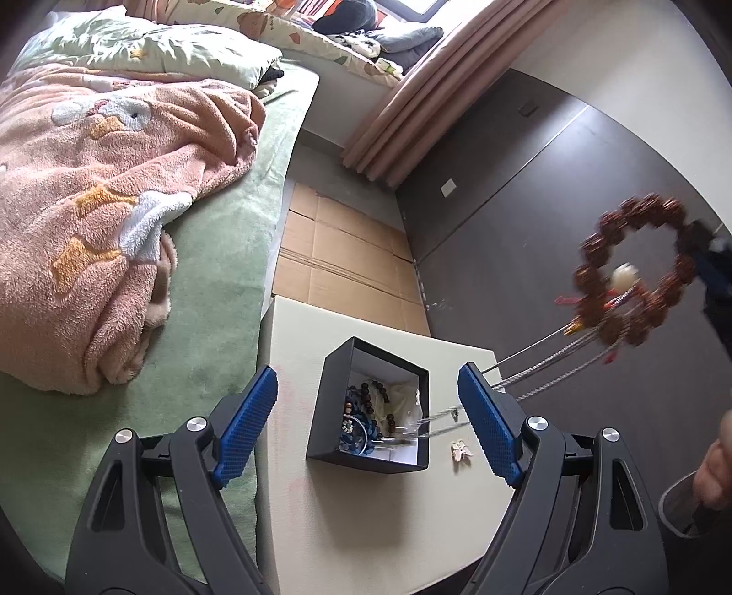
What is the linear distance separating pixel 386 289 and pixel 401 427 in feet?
3.081

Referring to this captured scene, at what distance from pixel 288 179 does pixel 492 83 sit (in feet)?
4.437

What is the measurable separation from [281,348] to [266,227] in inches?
7.73

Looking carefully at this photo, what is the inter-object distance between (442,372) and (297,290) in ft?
2.099

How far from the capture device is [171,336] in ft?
0.721

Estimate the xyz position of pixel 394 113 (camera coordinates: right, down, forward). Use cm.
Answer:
(15.2, -98.2, 130.4)

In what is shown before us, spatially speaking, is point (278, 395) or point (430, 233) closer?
point (278, 395)

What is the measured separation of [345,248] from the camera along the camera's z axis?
1213mm

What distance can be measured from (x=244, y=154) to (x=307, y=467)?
0.468 m

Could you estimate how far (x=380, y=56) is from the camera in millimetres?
1250

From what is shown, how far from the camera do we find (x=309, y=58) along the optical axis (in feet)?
3.646

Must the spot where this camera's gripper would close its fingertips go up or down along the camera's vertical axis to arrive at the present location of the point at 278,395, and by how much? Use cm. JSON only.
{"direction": "down", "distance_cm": 6.6}

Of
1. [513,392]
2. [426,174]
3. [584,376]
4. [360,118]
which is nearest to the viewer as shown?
[584,376]

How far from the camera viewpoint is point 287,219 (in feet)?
3.622

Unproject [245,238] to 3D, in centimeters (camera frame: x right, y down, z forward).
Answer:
(-16.2, -7.3, 34.6)

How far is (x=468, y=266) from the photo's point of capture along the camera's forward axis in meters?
1.140

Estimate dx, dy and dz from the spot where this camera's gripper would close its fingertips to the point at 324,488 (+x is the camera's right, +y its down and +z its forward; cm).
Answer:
(-4.0, 15.3, 9.1)

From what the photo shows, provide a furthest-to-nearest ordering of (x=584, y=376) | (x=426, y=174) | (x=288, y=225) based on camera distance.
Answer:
(x=426, y=174) → (x=288, y=225) → (x=584, y=376)

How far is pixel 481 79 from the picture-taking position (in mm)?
1140

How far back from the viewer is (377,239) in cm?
140.3

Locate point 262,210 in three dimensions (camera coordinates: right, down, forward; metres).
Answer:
(-0.163, -0.130, 0.405)

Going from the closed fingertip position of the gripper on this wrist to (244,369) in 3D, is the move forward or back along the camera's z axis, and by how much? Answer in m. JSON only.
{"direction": "forward", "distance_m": 0.125}

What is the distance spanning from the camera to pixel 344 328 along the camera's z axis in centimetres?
35.5

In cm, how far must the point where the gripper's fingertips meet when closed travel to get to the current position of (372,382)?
20.6

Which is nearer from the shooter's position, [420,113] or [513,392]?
[513,392]

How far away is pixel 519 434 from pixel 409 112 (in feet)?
5.296

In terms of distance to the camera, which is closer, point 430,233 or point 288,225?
point 288,225
